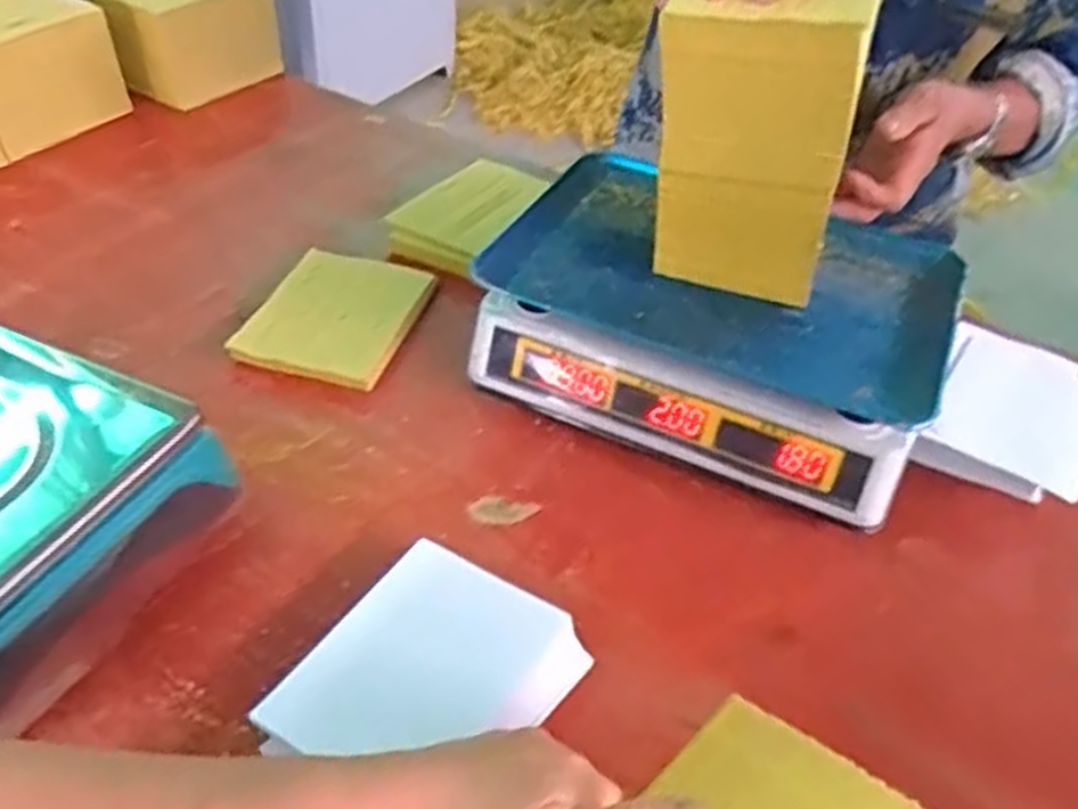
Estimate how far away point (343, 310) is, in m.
0.772
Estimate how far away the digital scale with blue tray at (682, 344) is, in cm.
72.3
